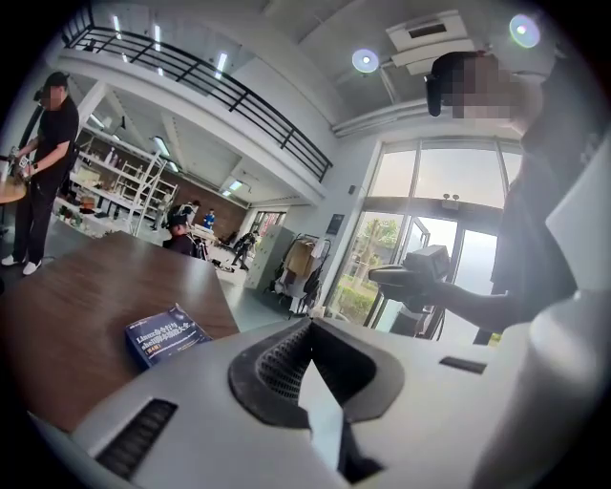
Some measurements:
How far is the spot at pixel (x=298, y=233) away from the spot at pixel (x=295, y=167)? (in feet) 5 feet
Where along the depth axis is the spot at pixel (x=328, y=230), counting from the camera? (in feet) 9 feet
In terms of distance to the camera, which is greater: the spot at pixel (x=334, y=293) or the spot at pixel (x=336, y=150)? the spot at pixel (x=336, y=150)
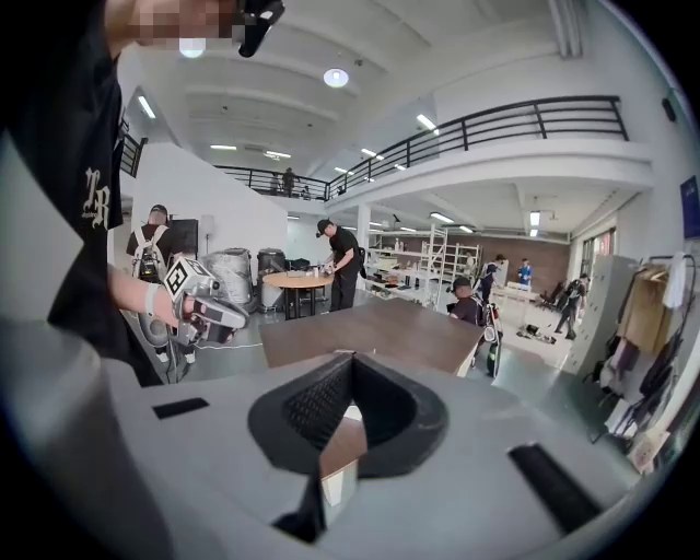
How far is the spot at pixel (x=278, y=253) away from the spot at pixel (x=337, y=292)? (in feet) 6 feet
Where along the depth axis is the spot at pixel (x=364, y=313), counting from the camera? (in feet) 4 feet
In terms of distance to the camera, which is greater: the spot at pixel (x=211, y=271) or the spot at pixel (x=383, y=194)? the spot at pixel (x=383, y=194)
